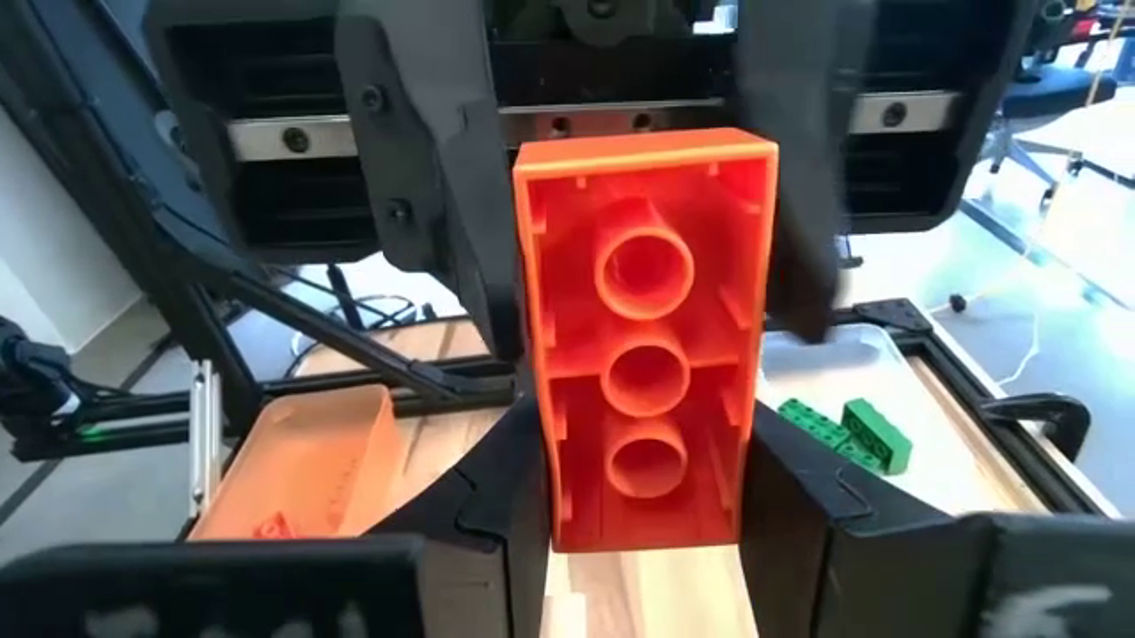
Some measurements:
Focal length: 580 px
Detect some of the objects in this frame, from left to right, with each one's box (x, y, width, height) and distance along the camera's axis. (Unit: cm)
orange plastic bin: [190, 385, 216, 156]; 57.3 cm
green toy brick: [777, 399, 74, 51]; 50.8 cm
green toy brick: [835, 440, 48, 33]; 49.1 cm
green toy brick: [841, 399, 72, 76]; 49.7 cm

